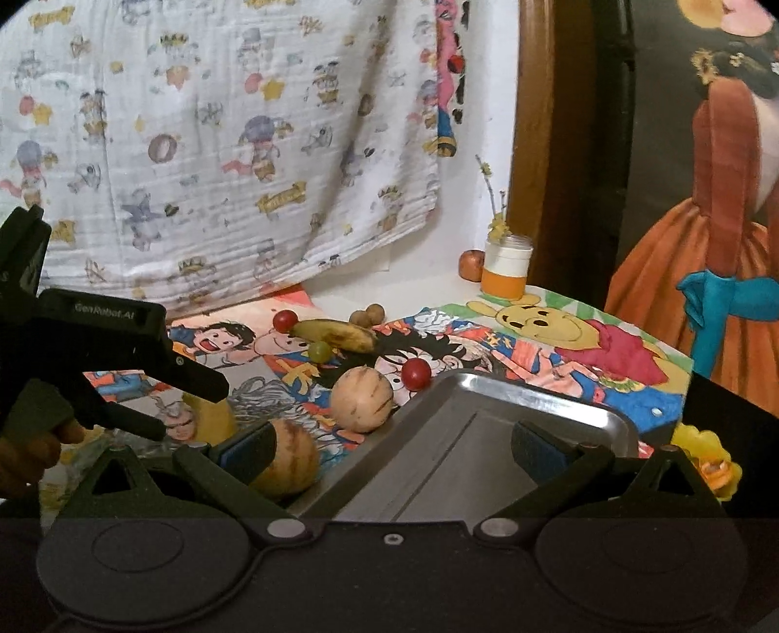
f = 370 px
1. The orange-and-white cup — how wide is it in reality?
around 77 millimeters
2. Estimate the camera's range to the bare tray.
around 272 millimeters
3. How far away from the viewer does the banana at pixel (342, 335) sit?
around 409 millimeters
